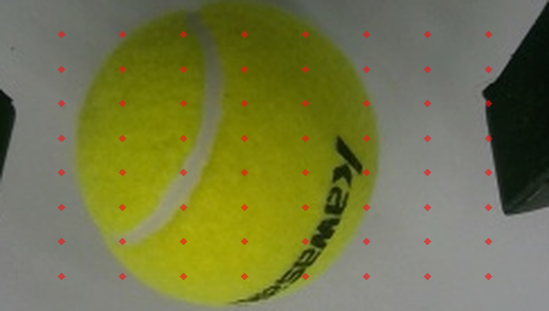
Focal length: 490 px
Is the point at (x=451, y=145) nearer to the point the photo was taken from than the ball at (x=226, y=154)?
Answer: no
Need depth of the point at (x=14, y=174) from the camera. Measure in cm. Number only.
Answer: 14.8
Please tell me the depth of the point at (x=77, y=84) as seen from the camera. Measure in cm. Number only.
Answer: 14.5
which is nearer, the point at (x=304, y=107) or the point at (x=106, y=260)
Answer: point at (x=304, y=107)
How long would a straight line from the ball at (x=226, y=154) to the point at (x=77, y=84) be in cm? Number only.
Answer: 8.0
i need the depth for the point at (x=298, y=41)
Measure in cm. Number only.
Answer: 9.9
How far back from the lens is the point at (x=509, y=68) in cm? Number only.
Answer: 8.5
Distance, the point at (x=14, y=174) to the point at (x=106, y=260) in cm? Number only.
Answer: 3.7
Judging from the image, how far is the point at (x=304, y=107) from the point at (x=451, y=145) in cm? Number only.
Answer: 7.8
